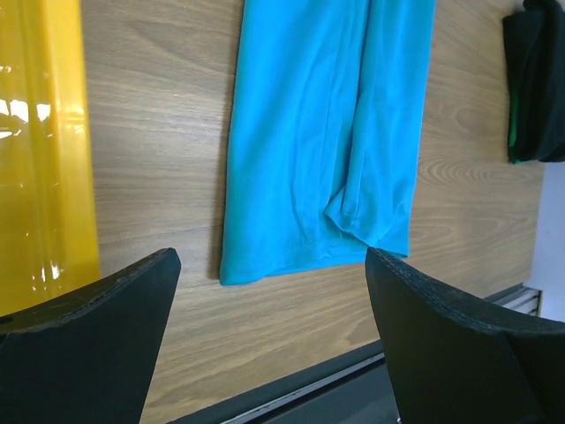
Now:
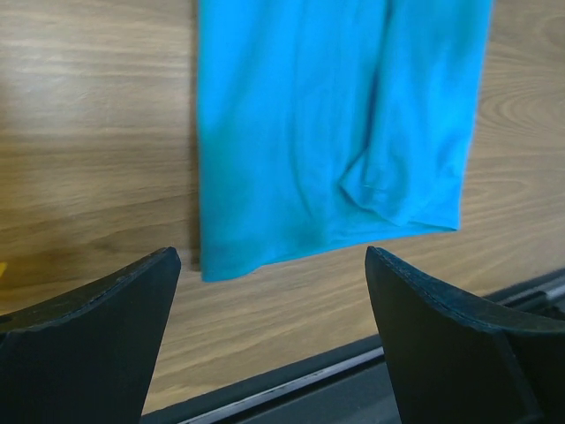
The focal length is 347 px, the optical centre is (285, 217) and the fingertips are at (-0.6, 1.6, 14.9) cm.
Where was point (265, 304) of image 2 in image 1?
[262, 323]
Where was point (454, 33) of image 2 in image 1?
[402, 107]
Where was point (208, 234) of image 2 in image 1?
[229, 244]
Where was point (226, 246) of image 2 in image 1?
[241, 255]
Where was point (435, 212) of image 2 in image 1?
[393, 240]
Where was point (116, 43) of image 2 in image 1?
[173, 108]
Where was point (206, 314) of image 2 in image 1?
[217, 330]
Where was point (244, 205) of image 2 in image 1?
[257, 226]
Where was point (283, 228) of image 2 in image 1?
[284, 244]
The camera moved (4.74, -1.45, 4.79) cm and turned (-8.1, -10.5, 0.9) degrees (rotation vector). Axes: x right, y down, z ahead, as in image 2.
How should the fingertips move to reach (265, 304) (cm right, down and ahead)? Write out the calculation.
In image 1: (262, 323)
Lens distortion: small
With the camera's turn undone = (262, 323) rotated by (8.1, 10.5, -0.9) degrees = (327, 271)
Shift in x = 327 - 265 = 62 px
Pixels from centre = 327 - 285 = 42 px
Depth = (focal length * move right - pixels from centre * move ahead) / shift = (347 * 4.74 - 42 * 4.79) / 62 = (1644.78 - 201.18) / 62 = 1443.6 / 62 = 23.3 cm
Right of the camera = (x - centre x) * depth / focal length = (265 - 285) * 23.3 / 347 = -1.3 cm
Down from the camera = (y - centre y) * depth / focal length = (304 - 217) * 23.3 / 347 = 5.8 cm
Offset = (right, down, depth) - fingertips = (-1.3, 5.8, 23.3) - (-0.6, 1.6, 14.9) = (-0.7, 4.2, 8.4) cm
Between the fingers? no
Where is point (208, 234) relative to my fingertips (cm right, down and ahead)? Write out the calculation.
In image 1: (229, 244)
Lens distortion: small
With the camera's turn undone = (229, 244) rotated by (8.1, 10.5, -0.9) degrees = (293, 195)
Shift in x = 293 - 208 = 85 px
Pixels from centre = 293 - 285 = 8 px
Depth = (focal length * move right - pixels from centre * move ahead) / shift = (347 * 4.74 - 8 * 4.79) / 85 = (1644.78 - 38.32) / 85 = 1606.46 / 85 = 18.9 cm
Right of the camera = (x - centre x) * depth / focal length = (208 - 285) * 18.9 / 347 = -4.2 cm
Down from the camera = (y - centre y) * depth / focal length = (234 - 217) * 18.9 / 347 = 0.9 cm
Offset = (right, down, depth) - fingertips = (-4.2, 0.9, 18.9) - (-0.6, 1.6, 14.9) = (-3.6, -0.7, 4.0) cm
Between the fingers? no
